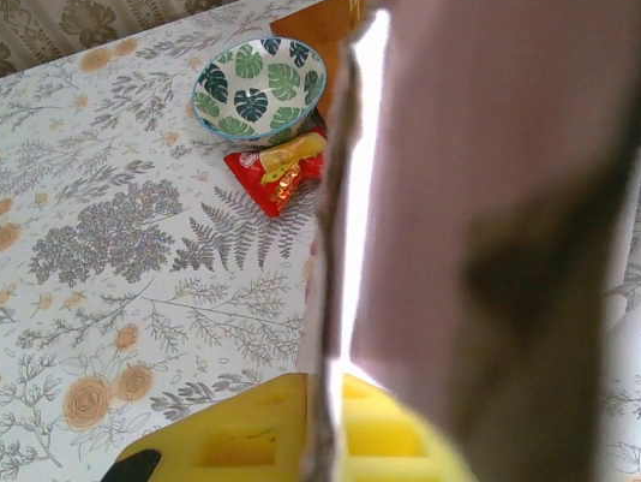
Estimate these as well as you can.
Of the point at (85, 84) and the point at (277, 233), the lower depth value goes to the point at (277, 233).
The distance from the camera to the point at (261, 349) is 362 millimetres.
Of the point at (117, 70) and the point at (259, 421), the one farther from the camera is the point at (117, 70).
